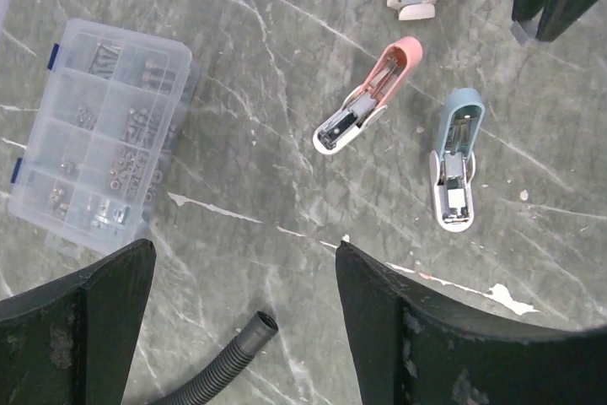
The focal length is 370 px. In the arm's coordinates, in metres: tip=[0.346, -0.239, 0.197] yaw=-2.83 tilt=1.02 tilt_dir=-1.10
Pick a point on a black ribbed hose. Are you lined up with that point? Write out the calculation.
Black ribbed hose: pixel (205, 386)
Spot straight below the gripper: (304, 246)
Gap right in the picture ≈ -0.084 m
Gap up in the picture ≈ -0.122 m
Picture right, in the arm's axes = (cos(yaw), sin(yaw)) = (cos(-2.83), sin(-2.83)) = (-0.952, -0.307)
Picture up, in the arm's axes = (-sin(yaw), cos(yaw)) = (0.307, -0.952)
Move = gap right × picture right + gap up × picture up = -0.084 × (-0.952, -0.307) + (-0.122) × (0.307, -0.952) = (0.043, 0.142) m
New position = tip + move = (0.346, -0.239) + (0.043, 0.142) = (0.389, -0.097) m
Distance to move = √(0.043² + 0.142²) = 0.148 m
Lined up (within 0.02 m)? 0.148 ≥ 0.02, so no
